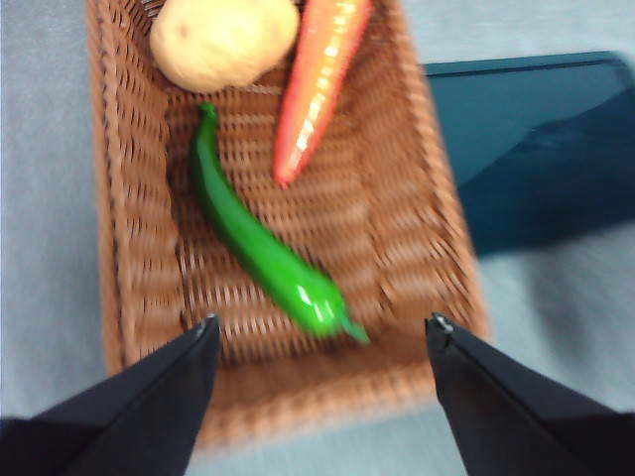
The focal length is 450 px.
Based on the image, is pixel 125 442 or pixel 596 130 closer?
pixel 125 442

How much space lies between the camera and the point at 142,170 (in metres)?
0.251

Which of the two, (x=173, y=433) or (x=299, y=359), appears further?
(x=299, y=359)

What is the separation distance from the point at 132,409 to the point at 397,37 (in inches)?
11.32

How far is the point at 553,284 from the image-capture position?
343mm

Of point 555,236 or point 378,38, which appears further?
point 555,236

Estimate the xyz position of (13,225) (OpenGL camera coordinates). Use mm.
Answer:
(-181, 8, -263)

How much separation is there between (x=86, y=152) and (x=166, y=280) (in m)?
0.104

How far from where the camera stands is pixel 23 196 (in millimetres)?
269

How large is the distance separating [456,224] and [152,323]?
179 mm

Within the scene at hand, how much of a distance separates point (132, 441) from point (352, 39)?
0.899ft

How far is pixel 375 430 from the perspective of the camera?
0.282 m

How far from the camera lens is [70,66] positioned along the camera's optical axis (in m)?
0.298

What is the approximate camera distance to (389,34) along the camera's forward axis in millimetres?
305

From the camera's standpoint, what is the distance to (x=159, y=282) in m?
0.244

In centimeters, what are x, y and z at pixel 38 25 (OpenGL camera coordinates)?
(-19.1, 14.3, -30.0)

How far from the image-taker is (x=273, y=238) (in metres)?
0.265
